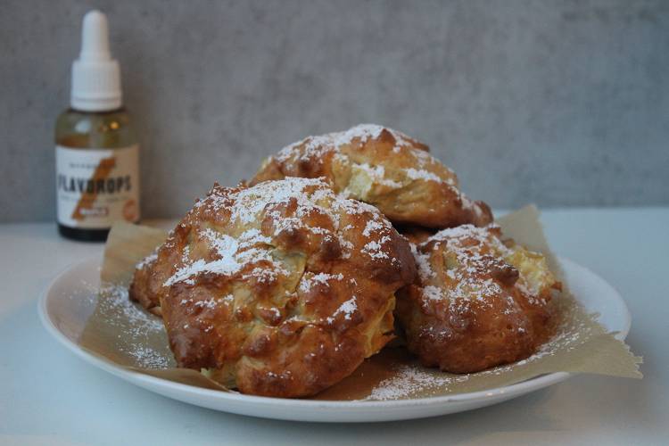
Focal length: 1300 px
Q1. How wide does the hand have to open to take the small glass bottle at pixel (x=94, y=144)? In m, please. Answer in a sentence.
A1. The width of the small glass bottle at pixel (x=94, y=144) is 0.038 metres.

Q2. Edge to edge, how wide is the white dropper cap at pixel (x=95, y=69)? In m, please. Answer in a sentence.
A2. In reality, the white dropper cap at pixel (x=95, y=69) is 0.022 metres wide.

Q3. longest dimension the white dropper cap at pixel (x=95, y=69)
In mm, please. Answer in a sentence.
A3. Tip to tip, the white dropper cap at pixel (x=95, y=69) measures about 47 millimetres.

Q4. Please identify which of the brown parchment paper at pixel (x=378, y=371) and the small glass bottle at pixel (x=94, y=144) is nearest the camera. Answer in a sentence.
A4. Comparing the brown parchment paper at pixel (x=378, y=371) and the small glass bottle at pixel (x=94, y=144), the smaller distance from the camera belongs to the brown parchment paper.

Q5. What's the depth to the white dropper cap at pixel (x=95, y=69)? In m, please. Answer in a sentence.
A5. Seen from the camera, the white dropper cap at pixel (x=95, y=69) lies at a depth of 0.608 metres.

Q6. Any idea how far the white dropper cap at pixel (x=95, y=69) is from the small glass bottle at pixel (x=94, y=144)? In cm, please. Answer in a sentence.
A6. A straight line from the white dropper cap at pixel (x=95, y=69) to the small glass bottle at pixel (x=94, y=144) would be 3.7 centimetres long.

